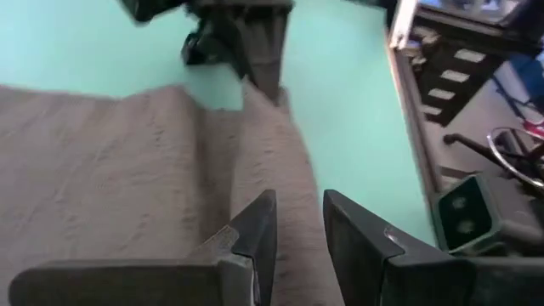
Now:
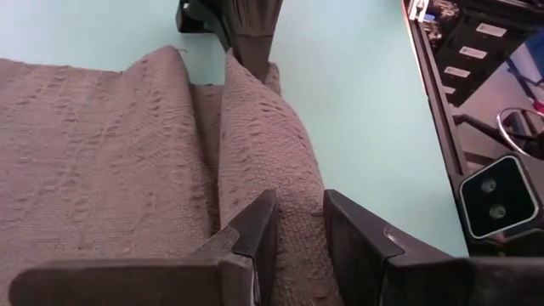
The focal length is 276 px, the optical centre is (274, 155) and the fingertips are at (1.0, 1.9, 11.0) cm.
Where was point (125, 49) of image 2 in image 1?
[130, 78]
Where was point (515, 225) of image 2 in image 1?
[481, 239]
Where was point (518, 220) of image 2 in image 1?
[481, 234]
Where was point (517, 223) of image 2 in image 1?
[482, 238]
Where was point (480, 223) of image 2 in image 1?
[452, 237]
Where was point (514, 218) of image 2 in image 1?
[480, 232]
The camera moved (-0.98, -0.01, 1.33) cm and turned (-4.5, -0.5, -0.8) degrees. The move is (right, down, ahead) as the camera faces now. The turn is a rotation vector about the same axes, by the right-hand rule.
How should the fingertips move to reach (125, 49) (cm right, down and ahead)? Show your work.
Match in image 1: (130, 78)
Lens distortion: small
Without the rotation = (130, 78) rotated by (4.5, 0.5, 0.8) degrees = (131, 52)
Disparity in x = 131 - 125 = 6 px, too small to triangulate
Estimated depth: about 24.2 cm
Right of the camera: about -13.2 cm
Down from the camera: about -9.4 cm
From the fingertips = (right, down, depth) - fingertips = (-13.2, -9.4, 24.2) - (1.0, 1.9, 11.0) = (-14.2, -11.3, 13.2) cm
Would closing now pinch that exact spot? no
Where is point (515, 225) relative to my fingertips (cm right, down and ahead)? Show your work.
Match in image 1: (481, 239)
Lens distortion: small
Without the rotation = (481, 239) rotated by (4.5, 0.5, 0.8) degrees = (479, 219)
Disparity in x = 479 - 515 = -36 px
Pixels from centre = 479 - 274 = 205 px
Depth = (focal length * move right - pixels from centre * move ahead) / disparity = (276 * (-0.98) - 205 * 1.33) / (-36) = (-270.48 - 272.65) / (-36) = -543.13 / (-36) = 15.1 cm
Right of the camera: about 13.4 cm
Down from the camera: about 3.9 cm
From the fingertips = (right, down, depth) - fingertips = (13.4, 3.9, 15.1) - (1.0, 1.9, 11.0) = (12.4, 2.0, 4.1) cm
Would closing now pinch that exact spot? no
